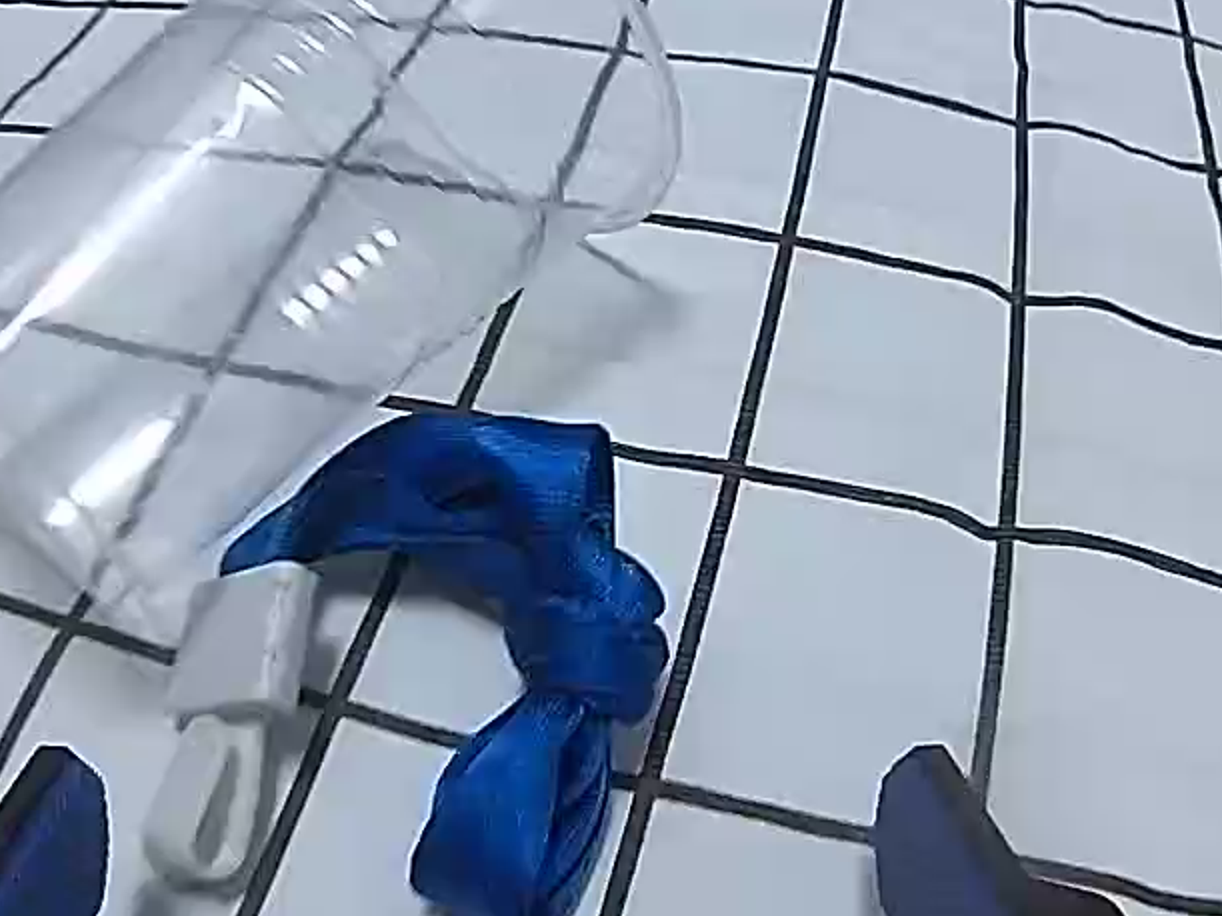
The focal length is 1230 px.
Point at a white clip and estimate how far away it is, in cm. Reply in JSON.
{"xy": [245, 645], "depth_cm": 13.7}
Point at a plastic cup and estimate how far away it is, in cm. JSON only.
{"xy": [423, 93], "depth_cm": 14.1}
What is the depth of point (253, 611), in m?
0.139
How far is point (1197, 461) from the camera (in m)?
0.159
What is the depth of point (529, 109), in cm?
14.5
